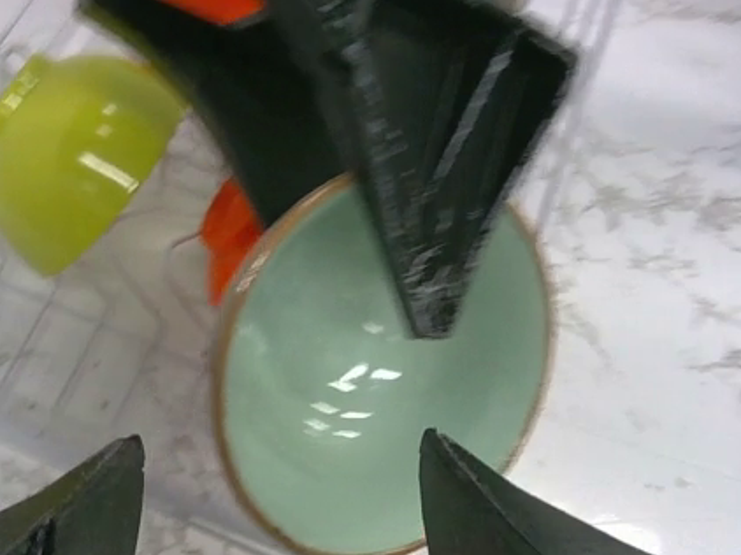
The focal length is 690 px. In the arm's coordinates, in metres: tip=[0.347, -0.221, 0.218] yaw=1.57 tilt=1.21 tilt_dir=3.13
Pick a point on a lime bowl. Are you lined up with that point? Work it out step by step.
Lime bowl: pixel (74, 153)
Where the gripper would land, going straight down: (277, 487)
Gap right in the picture ~ -0.084 m
Gap up in the picture ~ 0.146 m
Picture right, in the arm's axes = (cos(yaw), sin(yaw)) = (cos(1.57), sin(1.57)) = (0.001, 1.000)
Picture up, in the arm's axes = (-sin(yaw), cos(yaw)) = (-1.000, 0.001)
Move = gap right * picture right + gap up * picture up = -0.084 * (0.001, 1.000) + 0.146 * (-1.000, 0.001) = (-0.146, -0.084) m
Goal = tip + move = (0.347, -0.221) + (-0.146, -0.084) = (0.201, -0.305) m
Distance to move = sqrt((-0.146)**2 + (-0.084)**2) = 0.168 m
Lined up (within 0.02 m)? 0.168 >= 0.02, so no
